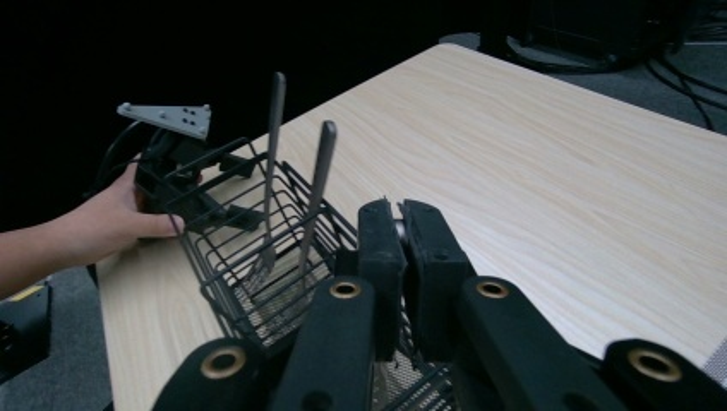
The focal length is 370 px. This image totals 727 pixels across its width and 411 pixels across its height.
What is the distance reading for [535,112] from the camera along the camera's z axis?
455mm

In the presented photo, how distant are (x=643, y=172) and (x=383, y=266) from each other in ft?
1.289

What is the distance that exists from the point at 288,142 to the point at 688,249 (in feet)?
1.439

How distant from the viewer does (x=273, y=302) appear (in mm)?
332

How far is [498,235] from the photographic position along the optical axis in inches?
13.46

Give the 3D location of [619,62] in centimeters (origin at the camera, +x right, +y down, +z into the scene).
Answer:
(103.9, -57.8, 149.5)

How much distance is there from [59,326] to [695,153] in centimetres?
164.2

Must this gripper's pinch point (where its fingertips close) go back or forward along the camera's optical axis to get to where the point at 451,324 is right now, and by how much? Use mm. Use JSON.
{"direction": "back", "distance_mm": 34}

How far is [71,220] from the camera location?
0.348 m

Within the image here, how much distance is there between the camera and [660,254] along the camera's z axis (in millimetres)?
299

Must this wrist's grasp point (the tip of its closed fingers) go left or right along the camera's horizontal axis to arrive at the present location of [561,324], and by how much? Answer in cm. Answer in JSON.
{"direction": "right", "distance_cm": 13.9}

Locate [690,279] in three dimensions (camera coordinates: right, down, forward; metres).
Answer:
(0.249, 0.057, 0.281)

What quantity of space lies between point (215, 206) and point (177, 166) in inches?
2.26

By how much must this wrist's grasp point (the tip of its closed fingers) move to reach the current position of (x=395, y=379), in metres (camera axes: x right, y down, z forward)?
(0.015, 0.120, 0.157)

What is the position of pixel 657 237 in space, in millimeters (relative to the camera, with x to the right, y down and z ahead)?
(248, 27, 311)

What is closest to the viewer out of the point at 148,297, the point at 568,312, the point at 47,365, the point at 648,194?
the point at 568,312

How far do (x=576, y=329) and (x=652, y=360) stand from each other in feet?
0.836

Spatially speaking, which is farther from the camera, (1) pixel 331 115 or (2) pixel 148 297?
(1) pixel 331 115

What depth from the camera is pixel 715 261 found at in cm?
28.7

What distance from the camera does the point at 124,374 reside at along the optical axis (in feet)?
1.049

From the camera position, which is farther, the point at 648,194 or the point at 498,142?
the point at 498,142

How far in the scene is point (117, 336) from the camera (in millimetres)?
348

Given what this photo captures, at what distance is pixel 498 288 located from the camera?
71 mm

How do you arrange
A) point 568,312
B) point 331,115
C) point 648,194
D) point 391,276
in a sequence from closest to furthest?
point 391,276, point 568,312, point 648,194, point 331,115

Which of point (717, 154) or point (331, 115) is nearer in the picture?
point (717, 154)

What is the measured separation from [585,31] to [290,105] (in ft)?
3.988

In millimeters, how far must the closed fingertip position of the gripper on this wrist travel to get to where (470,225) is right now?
261
